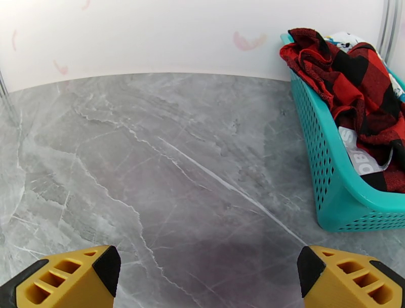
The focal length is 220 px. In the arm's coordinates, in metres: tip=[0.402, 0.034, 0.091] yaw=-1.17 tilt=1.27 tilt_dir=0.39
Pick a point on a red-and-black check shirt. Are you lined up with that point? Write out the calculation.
Red-and-black check shirt: at (359, 75)
Where the gripper would land, going straight down: (209, 289)
Offset right in the picture ≈ 0.158 m
Offset up in the picture ≈ 0.147 m
Picture right, in the arm's axes = (cos(yaw), sin(yaw)) = (cos(-1.17), sin(-1.17)) = (0.390, -0.921)
Picture up, in the arm's axes = (-sin(yaw), cos(yaw)) = (0.921, 0.390)
Move = offset right × picture right + offset up × picture up = 0.158 × (0.390, -0.921) + 0.147 × (0.921, 0.390) = (0.197, -0.088) m
Target = tip + move = (0.402, 0.034) + (0.197, -0.088) = (0.599, -0.054) m
Distance to move = √(0.197² + (-0.088)²) = 0.216 m
Lined up (within 0.02 m)? 0.216 ≥ 0.02, so no
